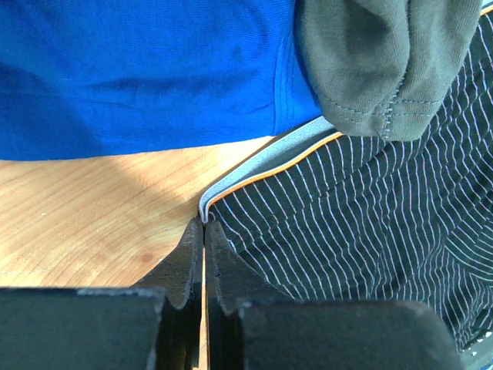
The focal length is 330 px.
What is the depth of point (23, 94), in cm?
10.4
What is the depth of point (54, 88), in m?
0.104
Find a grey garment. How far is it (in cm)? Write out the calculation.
Position in the image: (384, 46)
Endpoints: (306, 70), (458, 70)
Apparent size = 458 - 306 = 152 px
True size ≈ 4.6 cm
Distance from the camera = focal length * true size / apparent size = 330 * 4.6 / 152 = 10.0 cm
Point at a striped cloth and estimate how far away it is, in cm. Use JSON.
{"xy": [388, 220], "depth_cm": 20.3}
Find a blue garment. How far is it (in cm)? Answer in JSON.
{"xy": [21, 80], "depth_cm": 10.0}
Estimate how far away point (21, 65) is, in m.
0.090
